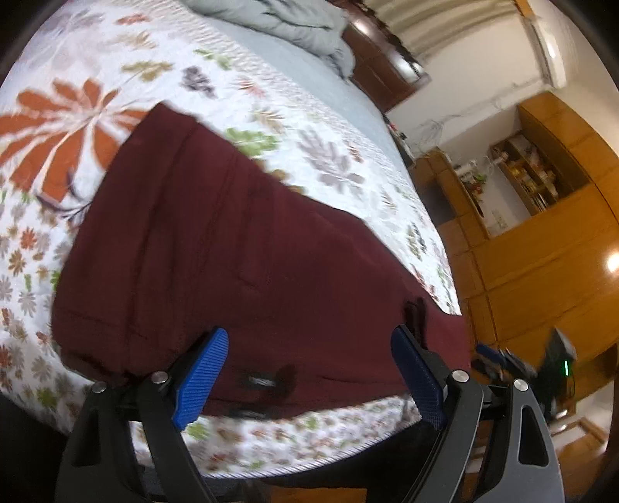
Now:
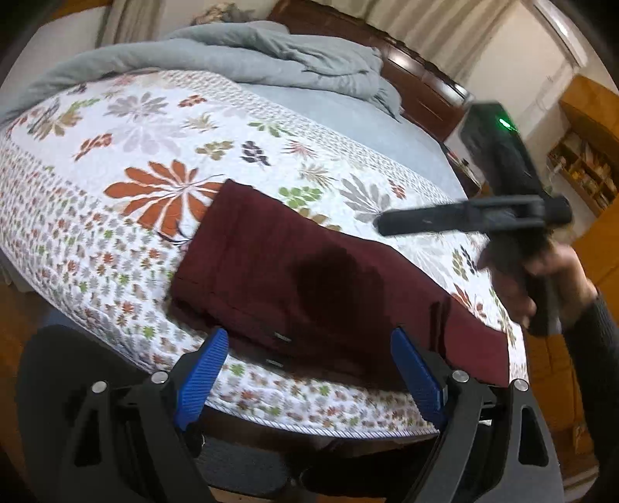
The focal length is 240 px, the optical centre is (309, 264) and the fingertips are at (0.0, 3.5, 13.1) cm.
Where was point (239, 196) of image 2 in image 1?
[174, 130]
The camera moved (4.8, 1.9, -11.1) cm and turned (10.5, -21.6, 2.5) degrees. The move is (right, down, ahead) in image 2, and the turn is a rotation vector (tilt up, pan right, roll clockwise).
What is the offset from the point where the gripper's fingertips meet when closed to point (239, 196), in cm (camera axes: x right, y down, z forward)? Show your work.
Match in image 1: (174, 130)
Lens distortion: too large to triangulate
Estimated depth ≈ 30.2 cm
Right of the camera ≈ -9.3 cm
Down from the camera ≈ -9.1 cm
Offset = (right, down, depth) - fingertips = (-9.3, -9.1, 30.2) - (0.0, 3.5, 13.1) = (-9.3, -12.6, 17.1) cm
If I closed now, would that point be between the fingertips? no
